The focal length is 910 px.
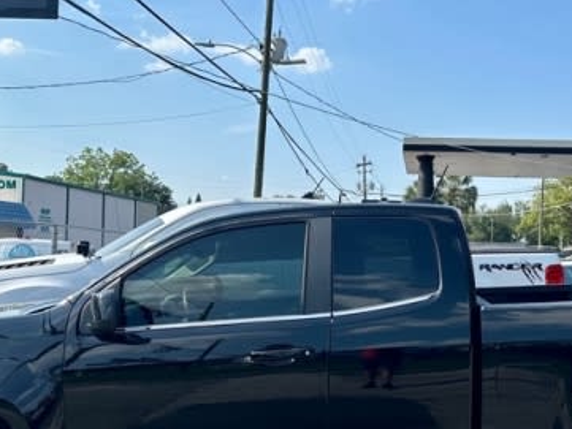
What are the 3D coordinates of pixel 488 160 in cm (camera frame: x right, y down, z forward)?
(551, -146, 2443)

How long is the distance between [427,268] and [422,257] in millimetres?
61

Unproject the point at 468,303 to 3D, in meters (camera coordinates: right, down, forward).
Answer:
(0.84, 0.41, 4.13)

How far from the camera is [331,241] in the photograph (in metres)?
4.35

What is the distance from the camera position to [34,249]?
19.8 meters

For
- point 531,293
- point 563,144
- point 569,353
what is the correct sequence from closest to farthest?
point 569,353, point 531,293, point 563,144

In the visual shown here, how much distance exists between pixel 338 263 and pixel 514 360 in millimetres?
932

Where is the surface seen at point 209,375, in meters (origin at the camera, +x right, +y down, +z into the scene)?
(-0.34, 0.73, 4.11)

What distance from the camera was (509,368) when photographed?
402 cm

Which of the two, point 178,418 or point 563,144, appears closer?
point 178,418

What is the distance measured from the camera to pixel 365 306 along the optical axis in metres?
4.21

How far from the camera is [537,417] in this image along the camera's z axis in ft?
13.2

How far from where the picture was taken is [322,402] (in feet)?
13.4

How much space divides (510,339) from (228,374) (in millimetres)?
1280

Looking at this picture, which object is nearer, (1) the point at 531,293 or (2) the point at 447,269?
(2) the point at 447,269

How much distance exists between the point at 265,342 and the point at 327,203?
768 mm

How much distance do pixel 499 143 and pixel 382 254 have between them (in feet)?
60.4

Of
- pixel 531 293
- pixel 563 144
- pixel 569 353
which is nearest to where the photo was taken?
pixel 569 353

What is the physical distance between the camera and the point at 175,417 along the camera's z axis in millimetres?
4122

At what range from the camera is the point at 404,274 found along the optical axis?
427 cm

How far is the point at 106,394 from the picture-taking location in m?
4.15

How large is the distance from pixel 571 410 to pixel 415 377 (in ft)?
2.34
